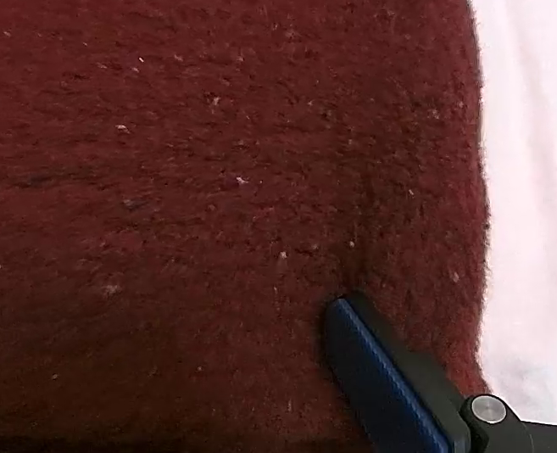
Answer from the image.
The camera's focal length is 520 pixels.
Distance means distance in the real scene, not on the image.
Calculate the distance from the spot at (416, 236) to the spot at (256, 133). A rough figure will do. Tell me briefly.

Close to 4 cm.

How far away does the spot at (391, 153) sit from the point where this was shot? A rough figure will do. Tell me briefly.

Looks like 12 cm.

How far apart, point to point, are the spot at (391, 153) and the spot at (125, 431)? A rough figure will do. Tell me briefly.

Roughly 8 cm in a straight line.

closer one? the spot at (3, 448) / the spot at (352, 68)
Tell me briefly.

The spot at (3, 448) is closer to the camera.

